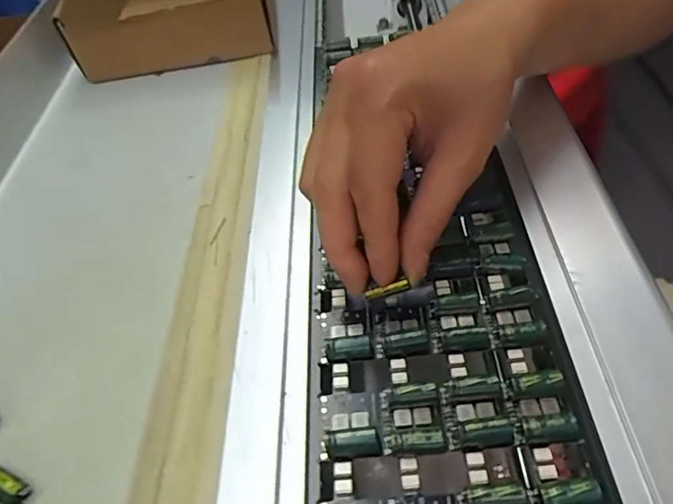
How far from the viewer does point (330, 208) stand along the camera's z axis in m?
0.226

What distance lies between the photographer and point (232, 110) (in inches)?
13.89

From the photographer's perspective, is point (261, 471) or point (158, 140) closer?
point (261, 471)

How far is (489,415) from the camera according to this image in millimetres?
211

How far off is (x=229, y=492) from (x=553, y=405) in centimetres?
13.1

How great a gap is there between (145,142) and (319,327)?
186 mm

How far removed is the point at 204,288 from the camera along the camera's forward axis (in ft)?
0.862

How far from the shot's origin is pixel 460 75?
217 millimetres

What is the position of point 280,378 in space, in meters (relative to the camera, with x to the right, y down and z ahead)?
(-0.024, 0.055, 0.230)

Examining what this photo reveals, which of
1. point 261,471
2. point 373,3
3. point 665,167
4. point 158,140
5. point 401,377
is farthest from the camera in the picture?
point 665,167

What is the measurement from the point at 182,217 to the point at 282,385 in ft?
0.408

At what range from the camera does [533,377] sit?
0.695 ft

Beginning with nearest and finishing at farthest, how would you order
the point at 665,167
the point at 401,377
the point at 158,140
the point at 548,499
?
the point at 548,499 < the point at 401,377 < the point at 158,140 < the point at 665,167

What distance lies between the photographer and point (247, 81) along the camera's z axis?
1.257 feet

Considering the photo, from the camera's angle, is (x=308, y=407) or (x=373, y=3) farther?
(x=373, y=3)

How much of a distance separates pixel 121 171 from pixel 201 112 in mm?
71

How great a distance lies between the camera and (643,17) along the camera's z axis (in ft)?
1.073

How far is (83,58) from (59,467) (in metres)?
0.295

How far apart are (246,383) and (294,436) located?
0.102ft

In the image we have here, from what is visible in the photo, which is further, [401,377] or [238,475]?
[401,377]

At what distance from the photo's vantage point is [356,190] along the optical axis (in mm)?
217

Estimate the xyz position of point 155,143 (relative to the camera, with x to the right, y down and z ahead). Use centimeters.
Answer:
(-11.8, -7.1, 34.4)

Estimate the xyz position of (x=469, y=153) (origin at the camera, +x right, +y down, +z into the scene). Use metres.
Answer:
(0.058, -0.044, 0.227)
